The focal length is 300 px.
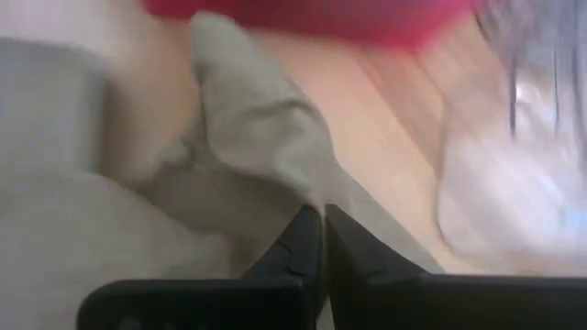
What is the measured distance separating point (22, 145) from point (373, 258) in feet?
0.579

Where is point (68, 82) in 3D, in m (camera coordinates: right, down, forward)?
(-0.128, -0.048, 0.169)

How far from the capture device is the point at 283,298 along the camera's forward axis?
35 millimetres

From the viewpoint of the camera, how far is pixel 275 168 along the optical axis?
119 millimetres

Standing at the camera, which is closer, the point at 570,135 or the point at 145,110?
the point at 145,110

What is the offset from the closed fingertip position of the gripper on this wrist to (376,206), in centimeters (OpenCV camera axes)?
(4.6, 0.8, 9.1)

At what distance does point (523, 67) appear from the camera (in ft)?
0.879

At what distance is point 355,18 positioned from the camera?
0.220 meters

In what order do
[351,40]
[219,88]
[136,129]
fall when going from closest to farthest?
[219,88]
[136,129]
[351,40]

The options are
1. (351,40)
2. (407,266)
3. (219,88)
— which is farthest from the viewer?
(351,40)

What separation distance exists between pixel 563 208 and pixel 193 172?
0.271 metres

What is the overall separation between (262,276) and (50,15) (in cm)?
25.4

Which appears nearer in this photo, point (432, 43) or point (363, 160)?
point (363, 160)

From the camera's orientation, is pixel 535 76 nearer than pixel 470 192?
No

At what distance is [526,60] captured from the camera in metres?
0.263

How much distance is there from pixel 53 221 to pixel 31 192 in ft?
0.062

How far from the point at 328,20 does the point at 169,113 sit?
13.4 cm

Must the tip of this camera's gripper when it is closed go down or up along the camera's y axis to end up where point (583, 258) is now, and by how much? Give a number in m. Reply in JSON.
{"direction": "down", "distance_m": 0.048}

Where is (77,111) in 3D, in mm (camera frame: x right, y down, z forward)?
(-119, -31, 164)

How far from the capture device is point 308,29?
0.231 metres

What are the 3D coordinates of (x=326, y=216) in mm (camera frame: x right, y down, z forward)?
(11, 16, 94)

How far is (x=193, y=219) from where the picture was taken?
6.30 inches

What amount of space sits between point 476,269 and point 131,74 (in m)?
0.268

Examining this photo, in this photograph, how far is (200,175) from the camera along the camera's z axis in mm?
167

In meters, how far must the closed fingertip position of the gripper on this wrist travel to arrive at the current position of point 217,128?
0.059

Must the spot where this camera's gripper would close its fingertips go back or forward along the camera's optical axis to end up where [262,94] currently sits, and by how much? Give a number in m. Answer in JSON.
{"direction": "forward", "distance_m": 0.024}

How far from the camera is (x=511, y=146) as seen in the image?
0.773 feet
